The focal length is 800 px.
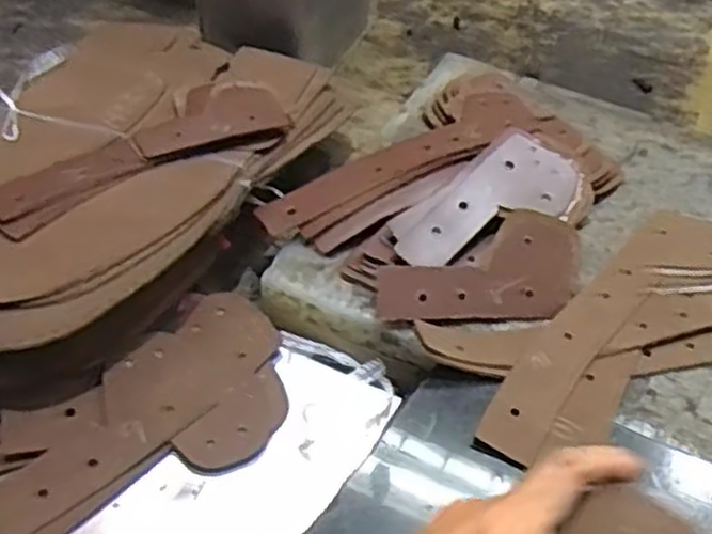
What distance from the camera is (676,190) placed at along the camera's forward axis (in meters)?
0.568

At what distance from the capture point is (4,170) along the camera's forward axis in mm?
486

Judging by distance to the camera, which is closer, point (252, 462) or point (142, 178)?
point (252, 462)

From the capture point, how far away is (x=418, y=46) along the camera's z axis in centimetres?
76.7

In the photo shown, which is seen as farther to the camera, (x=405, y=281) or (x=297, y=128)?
(x=297, y=128)

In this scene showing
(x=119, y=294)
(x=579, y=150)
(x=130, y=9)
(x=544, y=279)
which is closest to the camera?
(x=119, y=294)

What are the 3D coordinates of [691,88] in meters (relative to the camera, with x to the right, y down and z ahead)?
(0.313, -0.167, 0.737)

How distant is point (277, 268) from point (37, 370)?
5.78 inches

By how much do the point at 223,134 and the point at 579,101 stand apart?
295mm

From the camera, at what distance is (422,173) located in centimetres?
52.7

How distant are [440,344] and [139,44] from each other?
33.5cm

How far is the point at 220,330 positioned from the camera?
0.492 metres

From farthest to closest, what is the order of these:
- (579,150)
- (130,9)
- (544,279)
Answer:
(130,9) > (579,150) > (544,279)

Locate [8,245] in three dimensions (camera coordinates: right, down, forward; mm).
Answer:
(-191, -12, 446)

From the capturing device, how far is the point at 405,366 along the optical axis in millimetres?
478

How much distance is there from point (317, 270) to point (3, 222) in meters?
0.180

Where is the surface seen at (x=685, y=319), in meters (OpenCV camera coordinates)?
(0.199, 0.032, 0.475)

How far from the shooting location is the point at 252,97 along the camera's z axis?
55.8 cm

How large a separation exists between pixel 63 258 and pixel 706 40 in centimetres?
66.4

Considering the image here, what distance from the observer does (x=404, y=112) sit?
2.016 ft

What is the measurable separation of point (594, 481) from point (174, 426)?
248 millimetres

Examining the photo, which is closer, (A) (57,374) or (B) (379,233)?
(A) (57,374)

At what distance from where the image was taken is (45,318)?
0.417 m
